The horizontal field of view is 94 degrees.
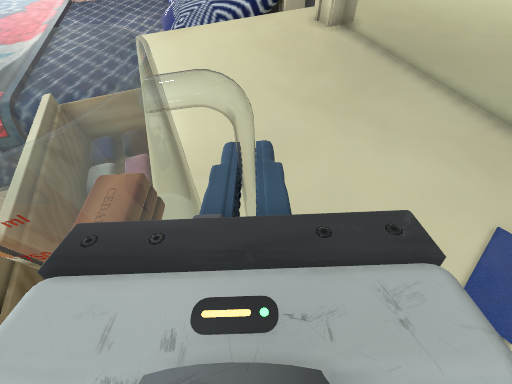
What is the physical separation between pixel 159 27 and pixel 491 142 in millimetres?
1500

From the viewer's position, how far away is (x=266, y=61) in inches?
22.01

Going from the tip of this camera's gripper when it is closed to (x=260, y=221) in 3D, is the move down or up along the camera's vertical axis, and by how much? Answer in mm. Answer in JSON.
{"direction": "down", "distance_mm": 35}

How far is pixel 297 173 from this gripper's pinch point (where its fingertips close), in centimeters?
19.2

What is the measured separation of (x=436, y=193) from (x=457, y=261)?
0.093 m

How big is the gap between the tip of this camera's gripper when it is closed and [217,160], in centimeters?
21.1

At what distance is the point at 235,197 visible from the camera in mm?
112

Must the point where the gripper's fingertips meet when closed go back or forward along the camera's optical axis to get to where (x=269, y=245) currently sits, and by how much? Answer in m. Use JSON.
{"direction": "back", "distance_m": 0.093}

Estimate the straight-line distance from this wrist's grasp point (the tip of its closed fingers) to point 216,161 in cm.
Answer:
21.0

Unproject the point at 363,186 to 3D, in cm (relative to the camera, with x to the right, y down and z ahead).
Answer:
(14.5, -0.7, 32.4)

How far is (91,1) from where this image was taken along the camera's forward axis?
1.631 meters

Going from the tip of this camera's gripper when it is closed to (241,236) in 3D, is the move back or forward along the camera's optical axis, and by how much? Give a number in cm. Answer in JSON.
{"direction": "back", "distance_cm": 9.0}

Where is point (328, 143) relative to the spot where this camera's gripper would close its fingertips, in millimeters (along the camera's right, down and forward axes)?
(119, -51, 217)

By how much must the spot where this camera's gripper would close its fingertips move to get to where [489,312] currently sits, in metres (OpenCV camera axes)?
(0.222, 0.138, 0.062)

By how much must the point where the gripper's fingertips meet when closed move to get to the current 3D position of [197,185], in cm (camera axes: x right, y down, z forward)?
(-7.7, 1.6, 17.4)

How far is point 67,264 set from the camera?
0.219 ft

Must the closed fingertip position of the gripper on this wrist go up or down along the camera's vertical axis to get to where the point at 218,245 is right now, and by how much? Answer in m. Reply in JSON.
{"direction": "down", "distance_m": 0.041}

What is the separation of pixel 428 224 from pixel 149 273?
32.2 centimetres

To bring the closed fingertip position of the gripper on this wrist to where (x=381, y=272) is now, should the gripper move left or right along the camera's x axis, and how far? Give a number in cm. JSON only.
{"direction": "right", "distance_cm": 3.6}

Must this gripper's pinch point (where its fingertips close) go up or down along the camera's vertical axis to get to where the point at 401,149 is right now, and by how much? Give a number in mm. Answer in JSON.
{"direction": "up", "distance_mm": 39}
